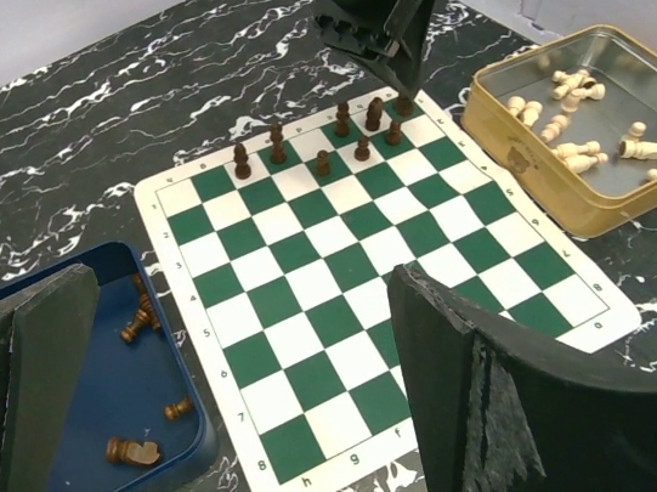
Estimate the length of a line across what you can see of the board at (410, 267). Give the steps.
True size ≈ 33.3 cm
Opposite edges: (197, 353), (543, 214)
Apparent size = √((543 - 197)² + (353 - 214)²) = 373 px
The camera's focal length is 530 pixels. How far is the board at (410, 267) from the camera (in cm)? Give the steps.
Depth = focal length · true size / apparent size = 530 · 33.3 / 373 = 47.3 cm
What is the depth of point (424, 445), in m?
0.118
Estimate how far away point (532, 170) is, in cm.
47.9
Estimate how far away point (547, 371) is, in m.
0.072
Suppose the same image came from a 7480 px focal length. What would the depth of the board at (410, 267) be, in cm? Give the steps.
Depth = focal length · true size / apparent size = 7480 · 33.3 / 373 = 667.8 cm
